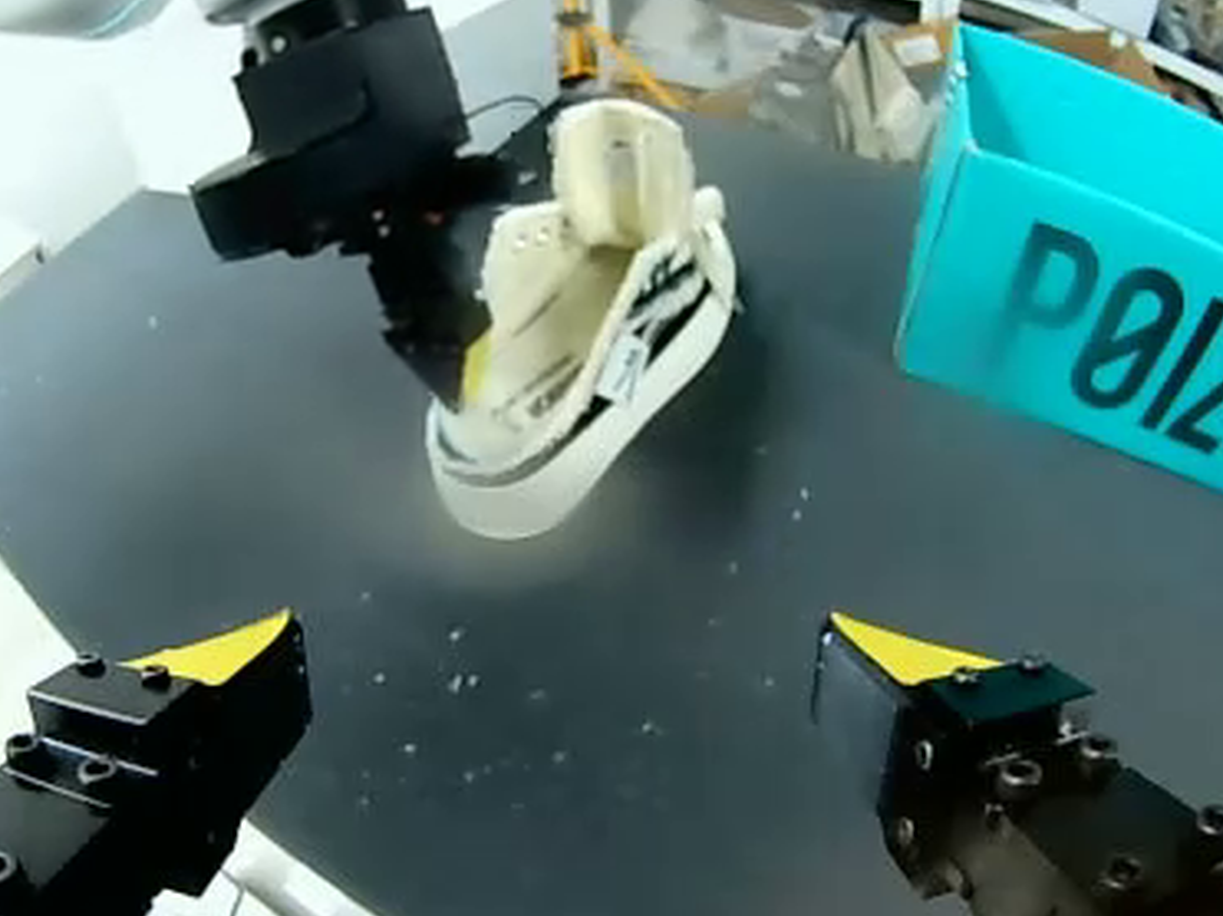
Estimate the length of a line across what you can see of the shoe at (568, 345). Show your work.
True size ≈ 21.3 cm
Endpoints: (461, 521), (687, 153)
Size in the image = √((687 − 461)² + (521 − 153)²) = 432 px
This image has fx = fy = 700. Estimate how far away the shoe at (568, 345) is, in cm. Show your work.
Distance = focal length × true size / size in the image = 700 × 21.3 / 432 = 34.5 cm
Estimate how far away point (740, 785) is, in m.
0.243
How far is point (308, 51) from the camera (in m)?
0.213
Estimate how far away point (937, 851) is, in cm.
6.3
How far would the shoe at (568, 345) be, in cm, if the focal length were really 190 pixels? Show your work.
Distance = focal length × true size / size in the image = 190 × 21.3 / 432 = 9.4 cm
